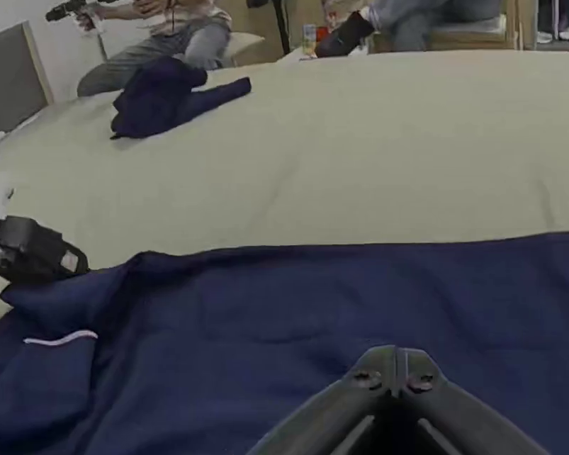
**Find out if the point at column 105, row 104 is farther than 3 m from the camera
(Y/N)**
N

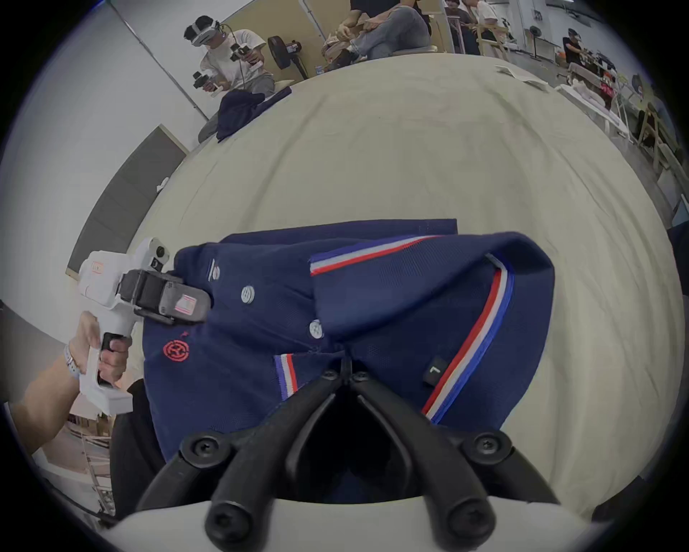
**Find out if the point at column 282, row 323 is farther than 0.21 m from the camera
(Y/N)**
N

